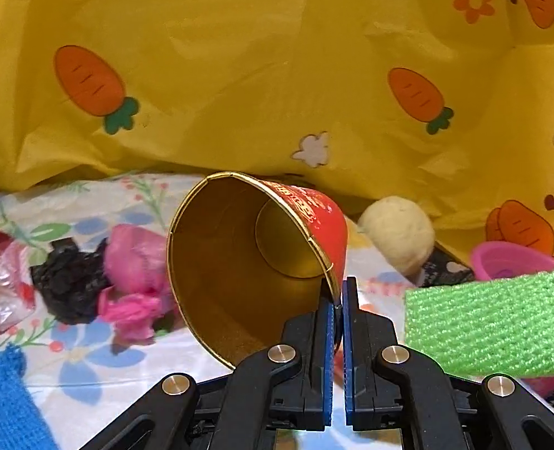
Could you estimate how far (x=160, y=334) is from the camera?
0.290 metres

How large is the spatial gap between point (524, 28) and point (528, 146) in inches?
9.57

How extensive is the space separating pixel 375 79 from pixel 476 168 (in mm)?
294

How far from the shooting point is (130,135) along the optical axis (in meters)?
0.474

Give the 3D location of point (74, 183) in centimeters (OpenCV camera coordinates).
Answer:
(-30.7, -5.5, 43.9)

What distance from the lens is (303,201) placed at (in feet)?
0.398

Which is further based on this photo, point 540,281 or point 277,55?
point 277,55

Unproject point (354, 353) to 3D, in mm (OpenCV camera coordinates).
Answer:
(19, 34, 83)

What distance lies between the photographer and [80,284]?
0.860 feet

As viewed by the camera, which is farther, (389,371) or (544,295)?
(544,295)

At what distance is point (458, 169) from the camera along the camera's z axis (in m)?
0.636

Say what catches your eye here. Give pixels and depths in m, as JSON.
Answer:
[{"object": "table", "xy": [83, 375], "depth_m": 0.229}, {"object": "red paper cup", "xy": [260, 263], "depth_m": 0.171}]

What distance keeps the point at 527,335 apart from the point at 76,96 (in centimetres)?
57.3

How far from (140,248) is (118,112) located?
0.304m

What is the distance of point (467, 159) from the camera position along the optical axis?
0.623 meters

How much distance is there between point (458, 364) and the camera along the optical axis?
147 mm

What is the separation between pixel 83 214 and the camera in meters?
0.404

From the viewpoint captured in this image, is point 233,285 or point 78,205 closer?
point 233,285
